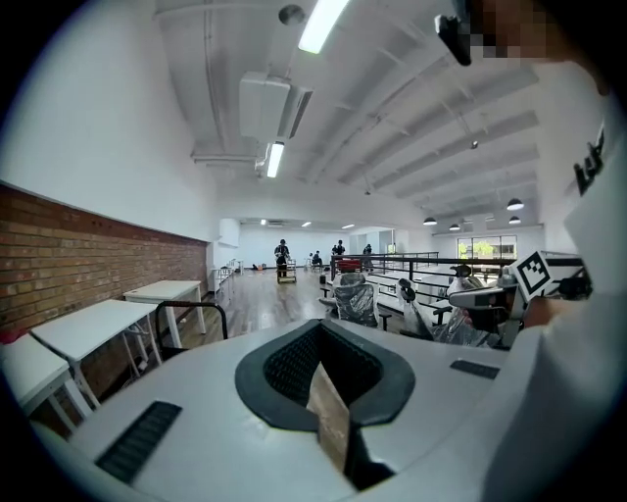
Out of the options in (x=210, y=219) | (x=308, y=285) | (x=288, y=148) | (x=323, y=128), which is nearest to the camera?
(x=323, y=128)

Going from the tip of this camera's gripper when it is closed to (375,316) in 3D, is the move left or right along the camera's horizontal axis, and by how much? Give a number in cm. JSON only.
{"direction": "right", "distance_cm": 72.2}

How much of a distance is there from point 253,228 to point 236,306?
3782mm

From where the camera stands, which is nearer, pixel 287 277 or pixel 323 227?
pixel 287 277

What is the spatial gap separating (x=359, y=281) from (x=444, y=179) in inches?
191.29

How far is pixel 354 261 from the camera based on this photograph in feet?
14.479

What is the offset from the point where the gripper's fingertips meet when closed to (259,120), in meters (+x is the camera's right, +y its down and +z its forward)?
(-0.693, -1.622, 1.266)

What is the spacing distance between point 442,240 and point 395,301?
4.840 meters

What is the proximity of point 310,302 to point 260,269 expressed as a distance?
345.9cm

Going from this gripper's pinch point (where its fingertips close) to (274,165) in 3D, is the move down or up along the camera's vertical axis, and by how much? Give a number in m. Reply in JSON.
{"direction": "up", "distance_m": 1.679}

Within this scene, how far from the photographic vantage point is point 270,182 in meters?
3.956

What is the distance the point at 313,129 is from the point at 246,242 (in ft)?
15.717

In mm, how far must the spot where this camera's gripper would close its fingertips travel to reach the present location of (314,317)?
2541

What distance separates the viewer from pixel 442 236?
17.541 feet

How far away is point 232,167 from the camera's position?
2956 millimetres

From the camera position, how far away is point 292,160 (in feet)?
10.698

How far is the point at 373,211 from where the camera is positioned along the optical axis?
16.304ft

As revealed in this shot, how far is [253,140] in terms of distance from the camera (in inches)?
90.15

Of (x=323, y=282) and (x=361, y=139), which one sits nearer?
(x=361, y=139)

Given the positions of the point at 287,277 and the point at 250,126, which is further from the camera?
the point at 287,277

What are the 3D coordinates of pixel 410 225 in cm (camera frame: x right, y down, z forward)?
(403.0, -103.0, 562.8)

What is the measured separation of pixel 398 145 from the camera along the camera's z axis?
2.659m

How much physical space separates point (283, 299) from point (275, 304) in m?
0.342

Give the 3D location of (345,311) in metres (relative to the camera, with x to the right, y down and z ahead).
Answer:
(0.359, 0.751, 1.723)

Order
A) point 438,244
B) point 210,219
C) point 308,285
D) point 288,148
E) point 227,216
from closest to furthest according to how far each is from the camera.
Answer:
point 288,148, point 210,219, point 227,216, point 308,285, point 438,244

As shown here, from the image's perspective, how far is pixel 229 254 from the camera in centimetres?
529.1

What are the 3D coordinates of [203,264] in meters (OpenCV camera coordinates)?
(-2.741, 0.342, 3.089)
